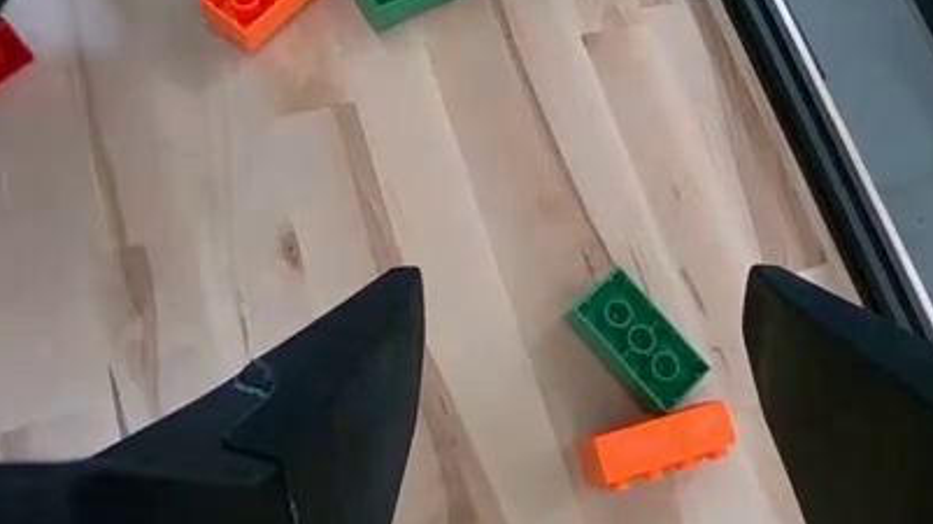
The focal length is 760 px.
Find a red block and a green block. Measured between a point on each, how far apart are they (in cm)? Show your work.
Red block: at (1, 54), depth: about 35.0 cm
Green block: at (620, 322), depth: about 35.6 cm
Offset in the image plane: about 31.5 cm
Depth offset = 35.6 - 35.0 = 0.6 cm
Total distance = sqrt(offset in the image plane^2 + depth offset^2) = sqrt(31.5^2 + 0.6^2) = 31.5 cm
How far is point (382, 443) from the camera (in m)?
0.083
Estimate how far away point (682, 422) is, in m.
0.331
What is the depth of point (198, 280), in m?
0.340
